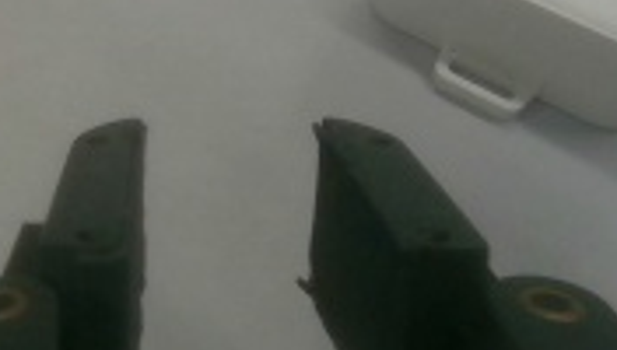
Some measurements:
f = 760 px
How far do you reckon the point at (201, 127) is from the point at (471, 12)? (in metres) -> Approx. 0.064 metres.
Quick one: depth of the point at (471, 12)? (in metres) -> Approx. 0.172 metres.
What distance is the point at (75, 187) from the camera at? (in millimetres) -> Approx. 83 millimetres.
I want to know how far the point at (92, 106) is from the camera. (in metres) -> Approx. 0.171 metres.
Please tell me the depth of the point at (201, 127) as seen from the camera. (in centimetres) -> Approx. 17.2 centimetres.
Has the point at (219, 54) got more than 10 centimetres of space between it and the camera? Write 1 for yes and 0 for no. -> 1
